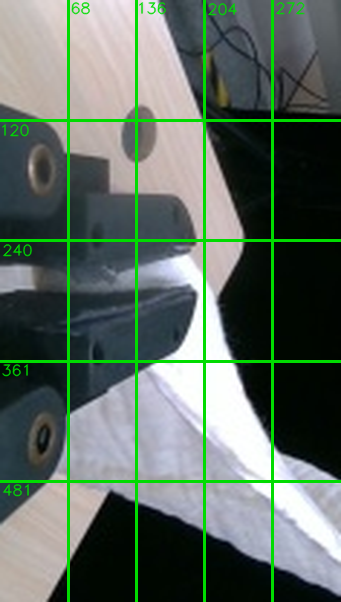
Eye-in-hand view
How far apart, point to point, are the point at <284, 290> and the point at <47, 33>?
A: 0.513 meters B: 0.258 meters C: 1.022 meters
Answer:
C
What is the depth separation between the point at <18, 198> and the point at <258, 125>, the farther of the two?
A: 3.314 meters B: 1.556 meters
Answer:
B
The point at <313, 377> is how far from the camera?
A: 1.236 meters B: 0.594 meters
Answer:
A
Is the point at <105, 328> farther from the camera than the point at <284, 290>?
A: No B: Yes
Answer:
A
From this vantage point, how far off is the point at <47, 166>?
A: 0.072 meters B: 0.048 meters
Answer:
A
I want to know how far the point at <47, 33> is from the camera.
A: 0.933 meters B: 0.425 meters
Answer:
B
